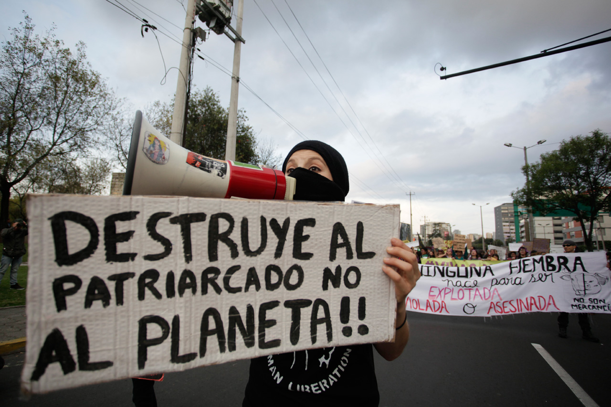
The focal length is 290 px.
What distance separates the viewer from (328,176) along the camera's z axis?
4.42 ft

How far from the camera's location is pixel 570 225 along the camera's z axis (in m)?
75.7

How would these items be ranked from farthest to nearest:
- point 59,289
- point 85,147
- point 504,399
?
point 85,147
point 504,399
point 59,289

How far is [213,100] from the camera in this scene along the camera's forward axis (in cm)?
1427

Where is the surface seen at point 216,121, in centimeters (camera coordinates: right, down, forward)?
(-426, -392, 1411)

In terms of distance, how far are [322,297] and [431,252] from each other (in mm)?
12498

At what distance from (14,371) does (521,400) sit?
5732 mm

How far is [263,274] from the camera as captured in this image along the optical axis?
876 millimetres

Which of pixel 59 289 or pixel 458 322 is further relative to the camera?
pixel 458 322

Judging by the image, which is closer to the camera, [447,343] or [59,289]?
[59,289]

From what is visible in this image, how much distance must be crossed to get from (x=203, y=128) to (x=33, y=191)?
12642 mm

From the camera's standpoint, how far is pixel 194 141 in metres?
13.8

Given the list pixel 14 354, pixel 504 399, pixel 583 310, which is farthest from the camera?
pixel 583 310

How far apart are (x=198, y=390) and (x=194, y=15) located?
280 inches

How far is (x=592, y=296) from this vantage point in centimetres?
495

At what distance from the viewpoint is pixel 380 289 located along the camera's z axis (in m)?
0.98

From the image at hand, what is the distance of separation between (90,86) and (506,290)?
1721 cm

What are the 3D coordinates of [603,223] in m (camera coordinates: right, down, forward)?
(48.44, 3.19, 47.78)

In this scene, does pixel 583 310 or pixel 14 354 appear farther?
pixel 583 310

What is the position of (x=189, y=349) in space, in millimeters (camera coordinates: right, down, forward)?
(-317, 399, 800)

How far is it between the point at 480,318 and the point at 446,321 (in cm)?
98

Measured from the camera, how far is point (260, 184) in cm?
100

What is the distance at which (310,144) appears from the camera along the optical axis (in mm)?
1389
